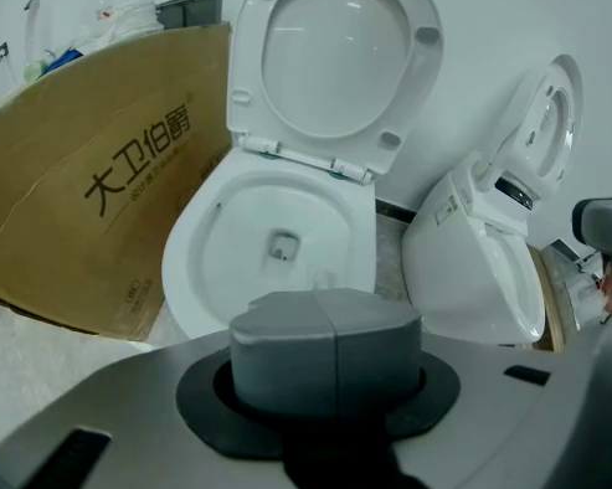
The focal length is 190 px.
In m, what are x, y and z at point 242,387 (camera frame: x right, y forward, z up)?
(-0.022, 0.056, -0.049)

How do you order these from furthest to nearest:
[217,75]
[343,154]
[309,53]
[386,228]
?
[386,228]
[217,75]
[343,154]
[309,53]

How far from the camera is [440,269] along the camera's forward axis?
21.82 inches

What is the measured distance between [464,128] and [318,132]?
23.14 inches

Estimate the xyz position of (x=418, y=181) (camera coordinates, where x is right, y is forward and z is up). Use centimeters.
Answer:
(48.9, 70.2, 26.6)

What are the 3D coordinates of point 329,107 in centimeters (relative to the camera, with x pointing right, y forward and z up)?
(4.1, 29.3, 25.4)

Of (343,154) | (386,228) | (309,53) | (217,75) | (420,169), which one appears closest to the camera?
(309,53)

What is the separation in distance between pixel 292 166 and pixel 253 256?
0.236 meters

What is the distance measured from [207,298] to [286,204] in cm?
28.8

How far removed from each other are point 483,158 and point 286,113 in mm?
590

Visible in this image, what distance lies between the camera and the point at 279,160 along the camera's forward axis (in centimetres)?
40.3

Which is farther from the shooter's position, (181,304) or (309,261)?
(309,261)

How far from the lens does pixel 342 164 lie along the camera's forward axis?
0.375 metres

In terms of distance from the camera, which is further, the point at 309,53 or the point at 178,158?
the point at 178,158

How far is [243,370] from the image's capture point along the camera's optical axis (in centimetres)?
5.5

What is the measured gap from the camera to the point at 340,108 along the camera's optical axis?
0.950 feet

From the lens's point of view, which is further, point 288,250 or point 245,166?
point 288,250

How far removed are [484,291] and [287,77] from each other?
693 millimetres

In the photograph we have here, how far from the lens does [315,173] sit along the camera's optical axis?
1.337 ft

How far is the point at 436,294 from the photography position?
0.572 m

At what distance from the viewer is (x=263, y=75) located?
0.850 ft

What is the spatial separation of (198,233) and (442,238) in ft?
2.261

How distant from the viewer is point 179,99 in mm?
348
